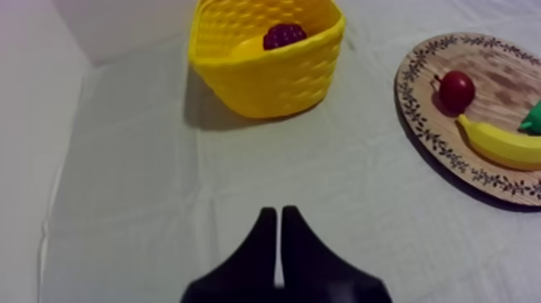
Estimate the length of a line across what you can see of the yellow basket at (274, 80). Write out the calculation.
Physical size ≈ 17.3 cm
Opposite edges: (188, 59), (336, 59)
Size in pixels = 336 − 188 = 148 px
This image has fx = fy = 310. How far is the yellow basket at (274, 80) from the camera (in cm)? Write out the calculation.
Depth = focal length × physical size ÷ size in pixels = 310 × 17.3 ÷ 148 = 36.2 cm
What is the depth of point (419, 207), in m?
0.297
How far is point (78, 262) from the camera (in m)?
0.332
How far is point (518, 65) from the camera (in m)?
0.373
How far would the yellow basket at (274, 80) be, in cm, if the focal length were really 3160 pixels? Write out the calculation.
Depth = focal length × physical size ÷ size in pixels = 3160 × 17.3 ÷ 148 = 369.4 cm
